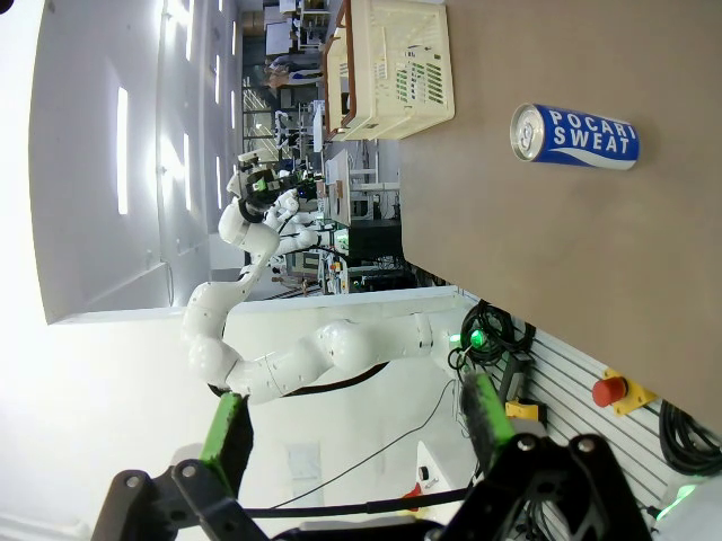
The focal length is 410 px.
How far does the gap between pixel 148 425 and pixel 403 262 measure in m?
2.57

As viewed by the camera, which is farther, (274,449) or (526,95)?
(274,449)

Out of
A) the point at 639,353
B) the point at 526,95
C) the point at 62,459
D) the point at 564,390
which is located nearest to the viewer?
the point at 639,353

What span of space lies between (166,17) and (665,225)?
197.19 inches

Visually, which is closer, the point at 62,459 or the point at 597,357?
the point at 597,357

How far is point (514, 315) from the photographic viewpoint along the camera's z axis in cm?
60.0

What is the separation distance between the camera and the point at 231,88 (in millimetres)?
5949

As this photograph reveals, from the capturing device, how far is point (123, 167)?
2856mm

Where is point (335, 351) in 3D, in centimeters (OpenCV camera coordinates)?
(-5.2, 16.7, 92.8)

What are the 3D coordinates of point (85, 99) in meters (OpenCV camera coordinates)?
(-1.880, -1.238, 2.149)

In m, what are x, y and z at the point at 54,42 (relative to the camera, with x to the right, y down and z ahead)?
(-1.834, -1.434, 1.633)

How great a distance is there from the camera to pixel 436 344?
0.98m

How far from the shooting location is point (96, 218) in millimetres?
2434

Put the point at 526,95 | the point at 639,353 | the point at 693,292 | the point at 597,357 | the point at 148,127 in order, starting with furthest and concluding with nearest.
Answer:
the point at 148,127, the point at 526,95, the point at 597,357, the point at 639,353, the point at 693,292

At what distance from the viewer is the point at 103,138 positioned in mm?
2477

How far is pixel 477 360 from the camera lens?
36.18 inches

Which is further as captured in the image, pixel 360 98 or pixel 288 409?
pixel 288 409

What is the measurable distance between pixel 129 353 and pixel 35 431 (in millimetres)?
932

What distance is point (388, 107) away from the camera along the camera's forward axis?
0.71 meters

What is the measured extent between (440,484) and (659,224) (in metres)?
0.96

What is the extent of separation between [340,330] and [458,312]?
0.31 metres

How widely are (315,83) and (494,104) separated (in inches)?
253.25

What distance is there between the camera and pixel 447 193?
32.28 inches
